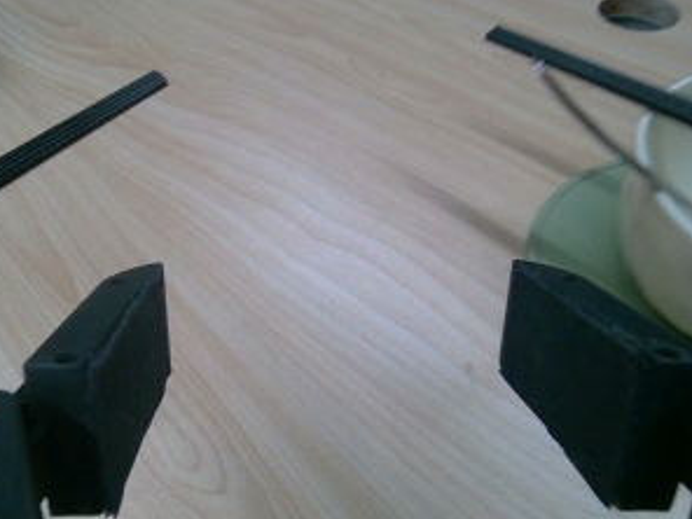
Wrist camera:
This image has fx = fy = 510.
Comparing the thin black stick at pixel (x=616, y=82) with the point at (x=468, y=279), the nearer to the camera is the thin black stick at pixel (x=616, y=82).
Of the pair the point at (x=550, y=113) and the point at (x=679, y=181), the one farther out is the point at (x=550, y=113).
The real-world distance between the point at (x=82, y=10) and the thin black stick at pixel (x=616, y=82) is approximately 40.2cm.
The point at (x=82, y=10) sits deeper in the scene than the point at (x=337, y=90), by 7.5cm.
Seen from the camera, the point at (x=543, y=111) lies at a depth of 30.9cm.
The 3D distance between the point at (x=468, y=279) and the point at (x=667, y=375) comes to 17.2cm.
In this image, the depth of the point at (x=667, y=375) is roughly 7.0cm.
